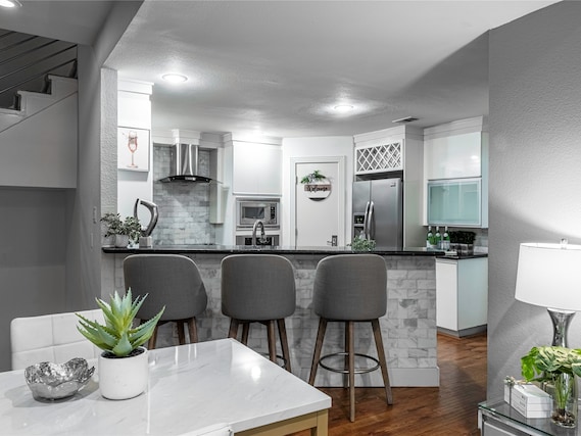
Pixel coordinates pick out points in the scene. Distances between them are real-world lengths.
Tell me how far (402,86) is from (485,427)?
2.69m

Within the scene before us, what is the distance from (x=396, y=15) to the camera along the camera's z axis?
7.92 feet

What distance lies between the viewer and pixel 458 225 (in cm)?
507

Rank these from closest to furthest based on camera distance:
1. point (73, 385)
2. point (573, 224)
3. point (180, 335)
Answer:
point (73, 385), point (573, 224), point (180, 335)

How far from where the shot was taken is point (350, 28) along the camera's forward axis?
2591 mm

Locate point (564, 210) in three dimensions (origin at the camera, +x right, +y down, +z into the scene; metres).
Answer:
(1.37, -0.04, 2.19)

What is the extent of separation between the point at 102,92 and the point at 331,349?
2550 millimetres

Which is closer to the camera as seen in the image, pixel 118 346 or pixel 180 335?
pixel 118 346

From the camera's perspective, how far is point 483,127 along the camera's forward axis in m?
4.79

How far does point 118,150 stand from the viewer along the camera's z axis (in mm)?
3593

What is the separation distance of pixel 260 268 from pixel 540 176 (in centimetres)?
168

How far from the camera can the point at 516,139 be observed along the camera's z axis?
2.43 meters

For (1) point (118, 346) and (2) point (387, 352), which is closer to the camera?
(1) point (118, 346)

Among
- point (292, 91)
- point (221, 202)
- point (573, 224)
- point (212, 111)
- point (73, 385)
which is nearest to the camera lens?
point (73, 385)

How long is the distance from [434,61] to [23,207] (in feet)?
13.1

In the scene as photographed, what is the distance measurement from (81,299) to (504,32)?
3783mm

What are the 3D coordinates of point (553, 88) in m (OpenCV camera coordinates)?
(1.35, -0.67, 2.25)

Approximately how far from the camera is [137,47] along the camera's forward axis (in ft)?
9.54

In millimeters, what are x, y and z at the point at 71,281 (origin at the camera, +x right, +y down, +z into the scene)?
(-2078, 603, 4287)

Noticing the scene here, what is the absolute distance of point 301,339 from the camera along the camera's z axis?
3.35 meters

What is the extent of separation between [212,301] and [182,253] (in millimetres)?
434

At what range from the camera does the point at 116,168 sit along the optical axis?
11.0 feet

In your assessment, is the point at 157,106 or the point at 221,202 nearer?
the point at 157,106
